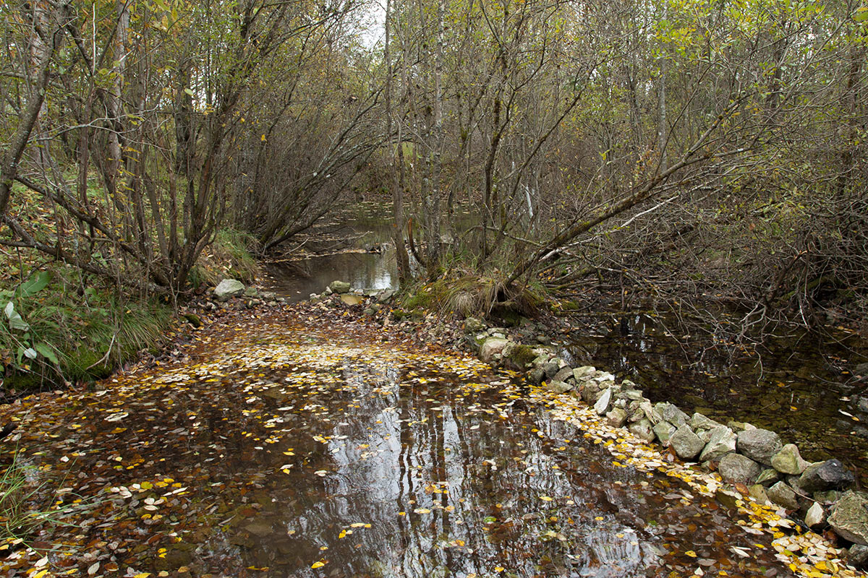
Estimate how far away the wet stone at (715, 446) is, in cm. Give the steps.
Edge pixels: (701, 451), (735, 451)
True size ≈ 27.6 cm
Apparent size = 735 − 701 = 34 px
Focal length ≈ 530 px
Distance = focal length × true size / apparent size = 530 × 27.6 / 34 = 430.2 cm
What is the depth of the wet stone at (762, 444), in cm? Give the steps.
Edge pixels: (738, 433), (779, 450)
True size ≈ 35.8 cm
Apparent size = √((779 − 738)² + (450 − 433)²) = 44 px
Distance = focal length × true size / apparent size = 530 × 35.8 / 44 = 431.2 cm
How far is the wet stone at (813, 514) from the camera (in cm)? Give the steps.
Edge pixels: (815, 501), (815, 528)
True size ≈ 17.9 cm
Apparent size = 528 − 501 = 27 px
Distance = focal length × true size / apparent size = 530 × 17.9 / 27 = 351.4 cm
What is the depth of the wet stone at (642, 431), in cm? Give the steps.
Edge pixels: (639, 419), (650, 441)
True size ≈ 22.9 cm
Apparent size = √((650 − 639)² + (441 − 419)²) = 25 px
Distance = focal length × true size / apparent size = 530 × 22.9 / 25 = 485.5 cm
